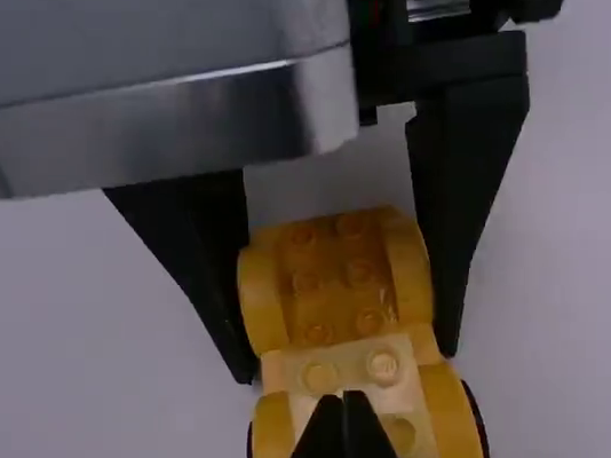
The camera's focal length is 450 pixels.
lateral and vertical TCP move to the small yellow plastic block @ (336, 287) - Left: 2 mm and up: 8 mm.
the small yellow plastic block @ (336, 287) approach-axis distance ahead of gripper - 40 mm.
